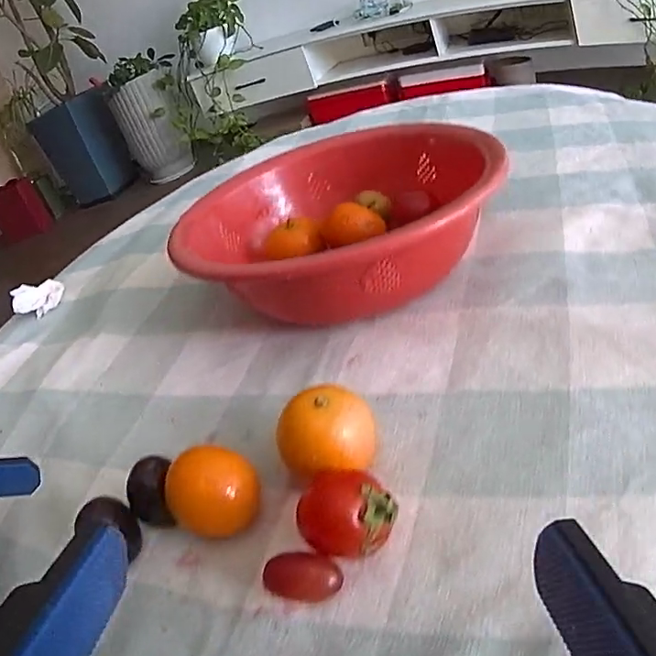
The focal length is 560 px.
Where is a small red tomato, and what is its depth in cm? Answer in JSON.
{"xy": [344, 515], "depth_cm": 17.5}
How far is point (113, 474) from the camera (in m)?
0.262
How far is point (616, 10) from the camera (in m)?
1.383
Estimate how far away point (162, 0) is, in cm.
203.0
